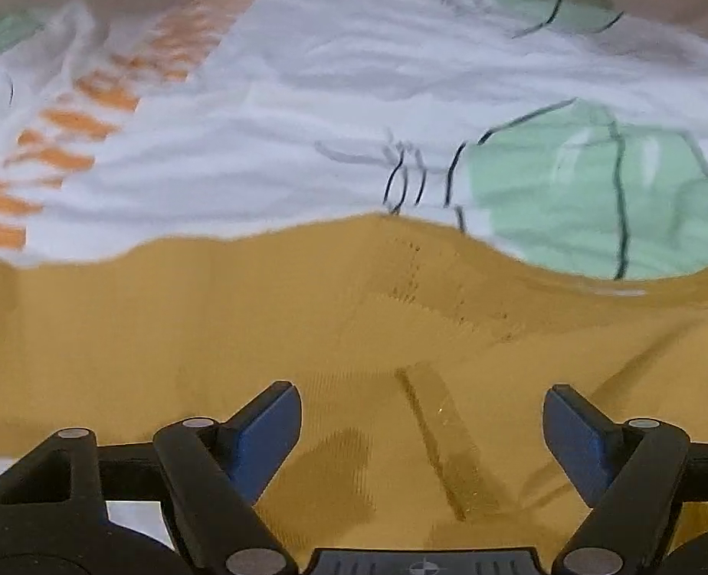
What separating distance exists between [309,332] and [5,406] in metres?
0.155

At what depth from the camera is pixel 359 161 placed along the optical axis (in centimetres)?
39.1

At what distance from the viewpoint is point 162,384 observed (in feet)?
0.808

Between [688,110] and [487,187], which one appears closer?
[487,187]

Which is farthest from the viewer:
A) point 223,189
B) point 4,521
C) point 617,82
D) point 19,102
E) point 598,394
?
point 617,82

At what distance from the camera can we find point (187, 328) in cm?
26.8

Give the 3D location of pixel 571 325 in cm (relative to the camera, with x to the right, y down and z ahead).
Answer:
(11.3, 2.1, 28.2)

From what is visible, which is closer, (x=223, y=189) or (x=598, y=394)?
(x=598, y=394)

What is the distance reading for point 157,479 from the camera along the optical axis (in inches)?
3.57

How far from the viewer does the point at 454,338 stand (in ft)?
0.899

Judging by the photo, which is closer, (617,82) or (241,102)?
(241,102)

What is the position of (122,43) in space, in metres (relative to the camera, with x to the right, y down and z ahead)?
(-0.251, -0.251, 0.527)

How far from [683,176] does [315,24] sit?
0.412m

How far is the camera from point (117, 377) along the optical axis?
248mm

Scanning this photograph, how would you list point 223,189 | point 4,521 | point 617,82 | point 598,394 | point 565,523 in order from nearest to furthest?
point 4,521
point 565,523
point 598,394
point 223,189
point 617,82

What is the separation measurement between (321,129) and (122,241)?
178 mm

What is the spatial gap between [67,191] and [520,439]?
1.041ft

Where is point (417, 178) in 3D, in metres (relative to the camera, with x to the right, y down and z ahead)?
(0.042, -0.074, 0.379)

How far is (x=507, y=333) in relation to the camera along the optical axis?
27.8cm

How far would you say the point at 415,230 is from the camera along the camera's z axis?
329 mm

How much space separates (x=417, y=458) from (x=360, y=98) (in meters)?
0.313

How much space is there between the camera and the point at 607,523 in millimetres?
67

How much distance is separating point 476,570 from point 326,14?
63.9 cm
